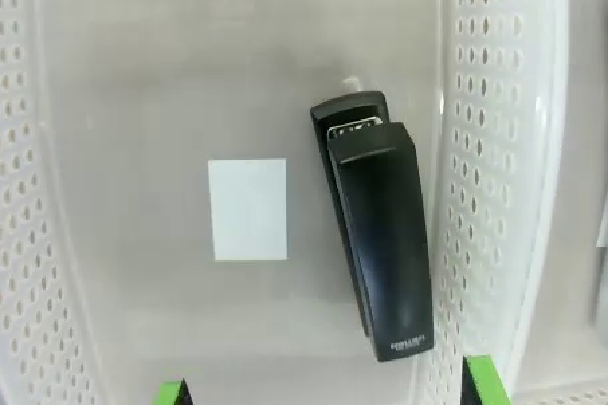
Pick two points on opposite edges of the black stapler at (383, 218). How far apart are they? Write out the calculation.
Physical size ≈ 11.9 cm
Opposite edges: (353, 94), (417, 353)
Apparent size = √((417 − 353)² + (353 − 94)²) = 267 px
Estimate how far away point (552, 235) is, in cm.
23.6
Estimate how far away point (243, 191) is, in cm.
22.2
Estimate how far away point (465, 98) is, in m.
0.189
